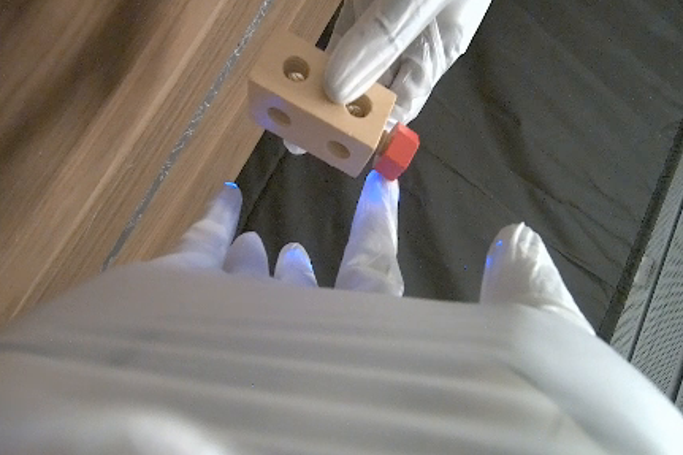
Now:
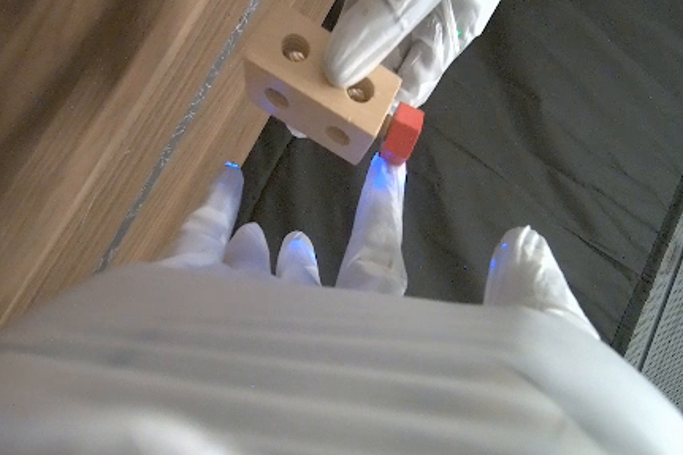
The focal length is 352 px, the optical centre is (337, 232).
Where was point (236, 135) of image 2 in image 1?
[231, 150]
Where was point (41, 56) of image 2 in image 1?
[62, 80]
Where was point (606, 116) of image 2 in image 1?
[581, 137]
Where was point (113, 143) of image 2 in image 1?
[118, 157]
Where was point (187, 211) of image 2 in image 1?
[186, 221]
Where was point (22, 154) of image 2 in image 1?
[39, 167]
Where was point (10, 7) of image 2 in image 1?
[39, 39]
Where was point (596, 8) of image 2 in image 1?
[571, 37]
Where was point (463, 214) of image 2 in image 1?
[448, 228]
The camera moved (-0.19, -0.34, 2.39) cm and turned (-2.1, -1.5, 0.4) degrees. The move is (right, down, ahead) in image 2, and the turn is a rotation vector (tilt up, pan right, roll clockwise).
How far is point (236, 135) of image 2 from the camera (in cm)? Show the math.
Match in image 1: (231, 150)
Lens distortion: small, but non-square pixels can throw off triangulation
Depth by eye ≈ 53.6 cm
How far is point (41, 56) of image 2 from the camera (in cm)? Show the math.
Match in image 1: (62, 80)
Lens distortion: small, but non-square pixels can throw off triangulation
Depth by eye ≈ 19.3 cm
